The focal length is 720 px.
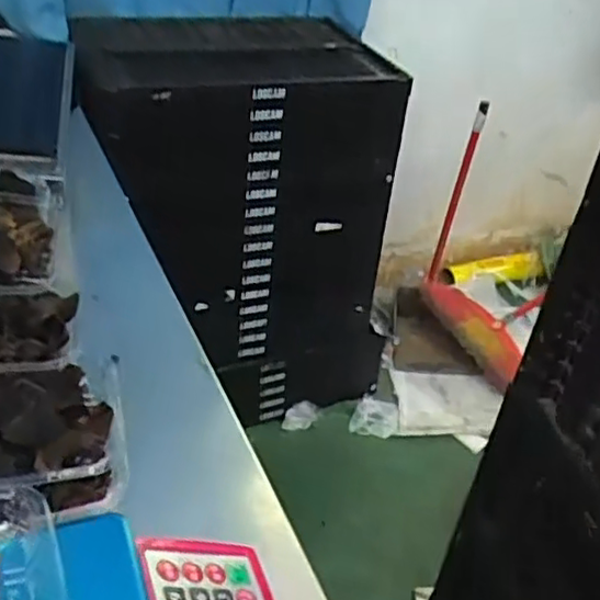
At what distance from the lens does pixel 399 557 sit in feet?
4.52

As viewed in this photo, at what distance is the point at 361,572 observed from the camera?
4.451 ft

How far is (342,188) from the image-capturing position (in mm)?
1441

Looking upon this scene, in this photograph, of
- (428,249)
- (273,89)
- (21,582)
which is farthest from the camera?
(428,249)

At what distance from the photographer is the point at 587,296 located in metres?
0.69

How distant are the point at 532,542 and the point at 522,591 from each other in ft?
0.22

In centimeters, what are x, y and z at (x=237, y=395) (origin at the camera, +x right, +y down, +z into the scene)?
(-14.3, 21.8, 163.9)

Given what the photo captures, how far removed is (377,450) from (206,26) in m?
1.05

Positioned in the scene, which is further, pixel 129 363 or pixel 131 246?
pixel 131 246

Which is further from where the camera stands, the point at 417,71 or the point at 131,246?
the point at 417,71

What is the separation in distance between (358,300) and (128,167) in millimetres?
620

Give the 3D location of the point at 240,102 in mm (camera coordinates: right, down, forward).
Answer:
(-107, -358, 1290)

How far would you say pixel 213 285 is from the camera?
148.9 cm

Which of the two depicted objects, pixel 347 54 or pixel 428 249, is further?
pixel 428 249

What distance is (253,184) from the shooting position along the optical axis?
1384mm

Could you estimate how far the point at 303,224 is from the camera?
1.46 meters

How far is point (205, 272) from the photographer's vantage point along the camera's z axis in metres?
1.47

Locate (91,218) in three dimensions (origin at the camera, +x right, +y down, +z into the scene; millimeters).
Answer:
(-235, -92, 800)

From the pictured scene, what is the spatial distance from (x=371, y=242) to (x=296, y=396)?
0.42m

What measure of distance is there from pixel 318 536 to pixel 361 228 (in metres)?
0.63

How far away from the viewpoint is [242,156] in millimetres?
1355

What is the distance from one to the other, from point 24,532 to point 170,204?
1.02 meters

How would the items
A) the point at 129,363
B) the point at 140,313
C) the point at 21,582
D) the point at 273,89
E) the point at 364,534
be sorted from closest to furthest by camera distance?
the point at 21,582 → the point at 129,363 → the point at 140,313 → the point at 273,89 → the point at 364,534
